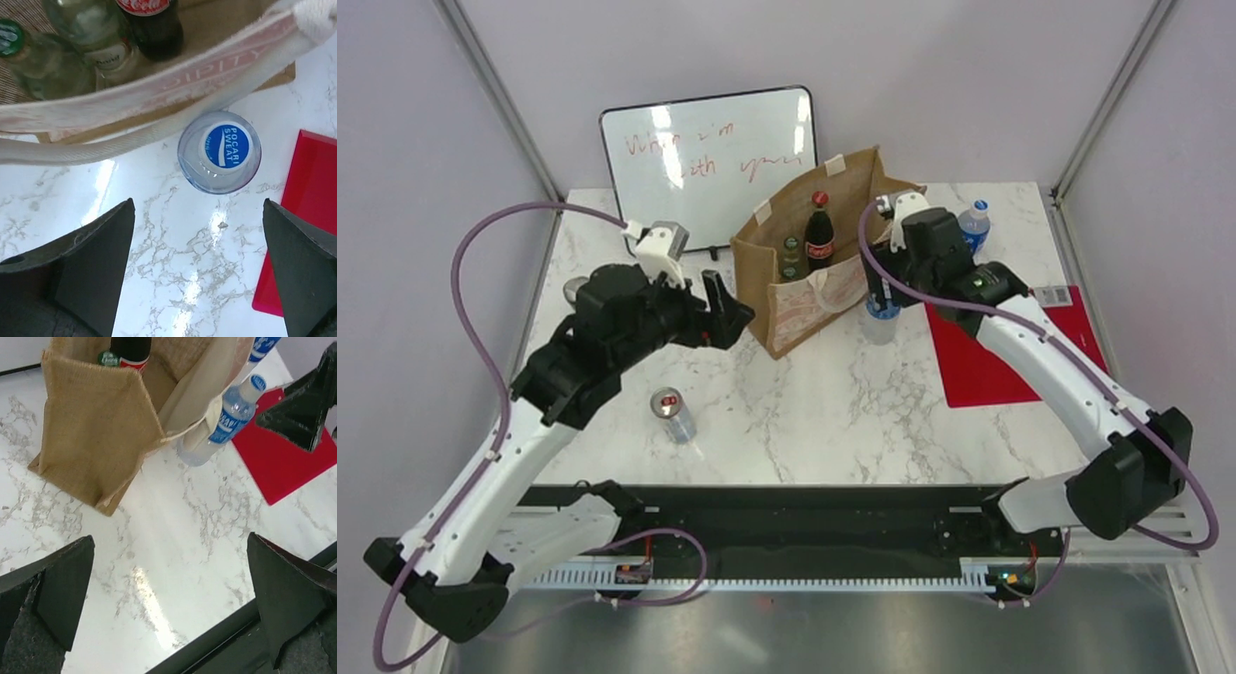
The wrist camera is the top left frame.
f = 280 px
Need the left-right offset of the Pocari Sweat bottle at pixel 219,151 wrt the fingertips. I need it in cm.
1.2 cm to the right, approximately.

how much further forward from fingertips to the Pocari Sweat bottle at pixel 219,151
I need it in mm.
About 25 mm.

